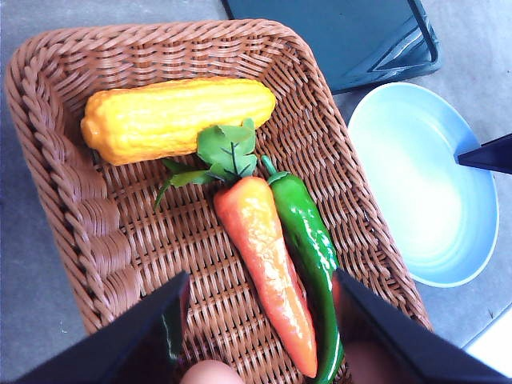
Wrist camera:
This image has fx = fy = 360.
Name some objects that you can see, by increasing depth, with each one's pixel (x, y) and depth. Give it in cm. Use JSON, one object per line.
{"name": "brown wicker basket", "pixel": [114, 249], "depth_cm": 20.6}
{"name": "yellow corn cob", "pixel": [166, 118], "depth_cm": 21.3}
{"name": "orange carrot", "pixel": [247, 211], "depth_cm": 23.4}
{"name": "green chili pepper", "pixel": [311, 249], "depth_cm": 25.6}
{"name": "dark teal plastic tray", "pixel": [354, 43], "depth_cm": 38.6}
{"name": "light blue bowl", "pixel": [441, 214], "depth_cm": 38.6}

